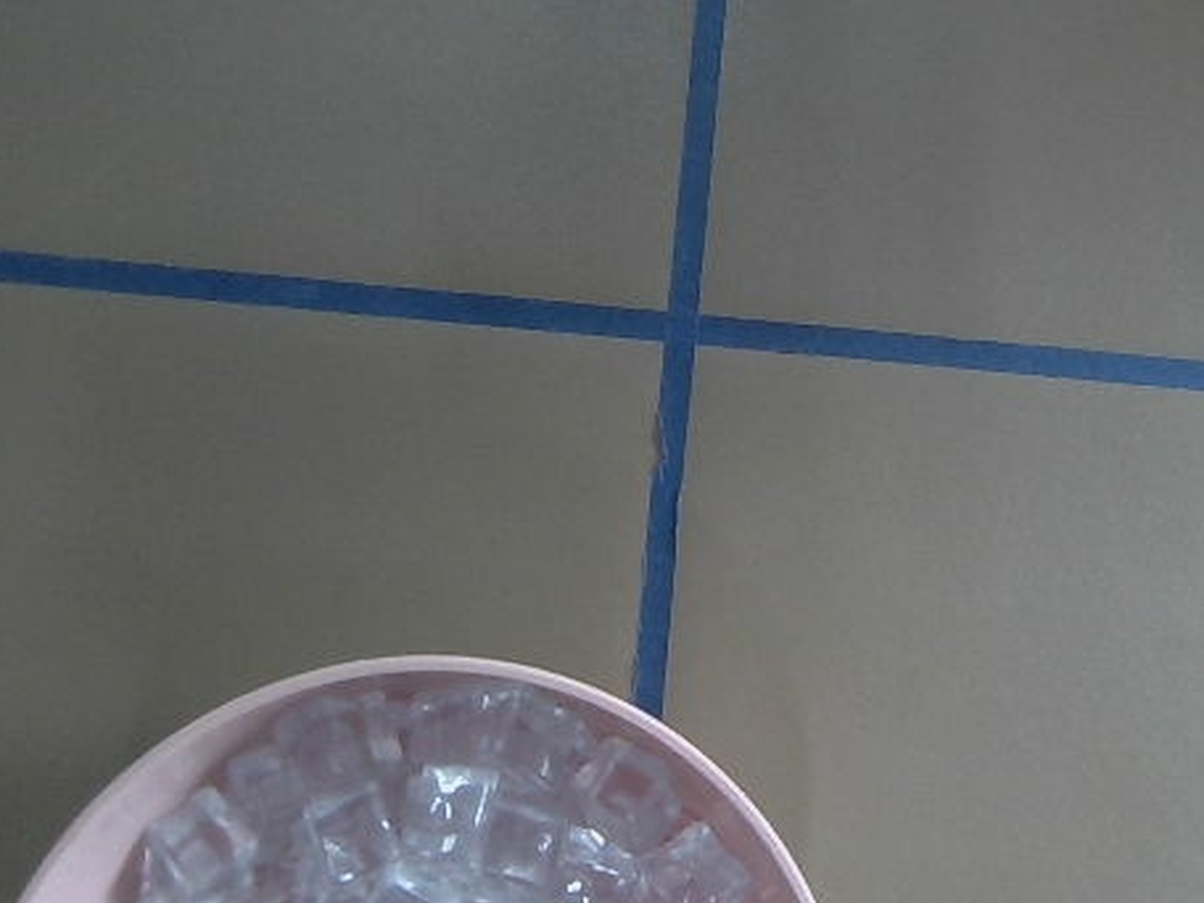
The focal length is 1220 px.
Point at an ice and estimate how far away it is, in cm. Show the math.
Location: (629, 798)
Edge pixels: (589, 763), (670, 826)
Size in the image = sqrt((670 - 589)**2 + (826 - 763)**2) = 103 px
Physical size ~ 2.9 cm
Depth = focal length * physical size / size in the image = 1220 * 2.9 / 103 = 34.3 cm
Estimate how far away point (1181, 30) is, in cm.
42.1
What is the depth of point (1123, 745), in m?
0.40
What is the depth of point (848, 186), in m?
0.41
